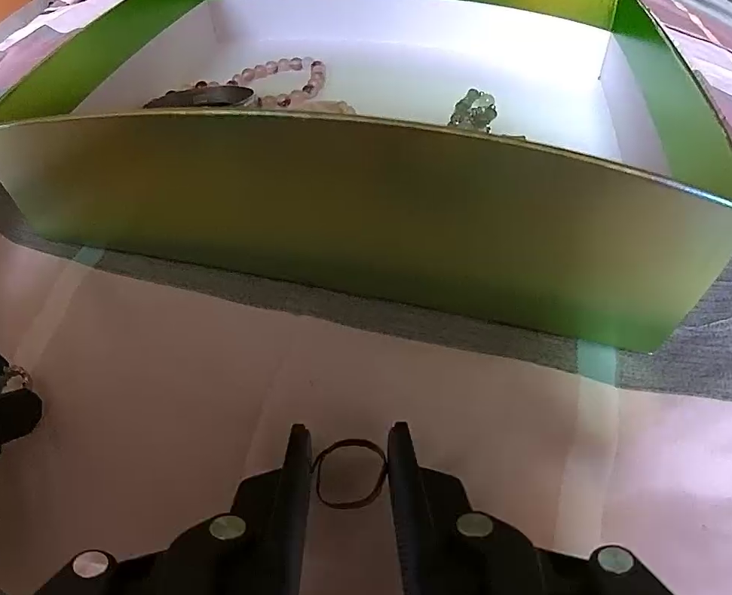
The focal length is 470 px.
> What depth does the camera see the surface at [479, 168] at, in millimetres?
103
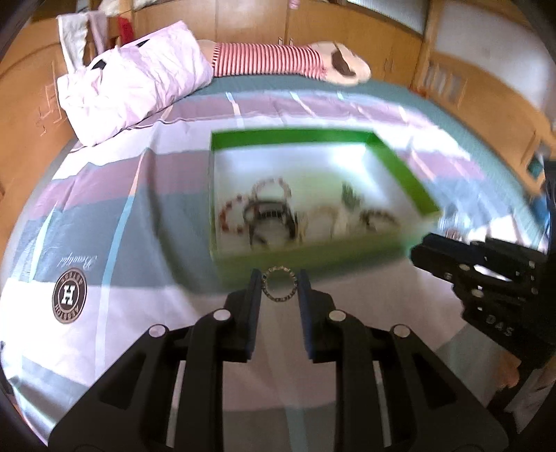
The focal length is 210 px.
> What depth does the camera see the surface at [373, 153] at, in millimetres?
345
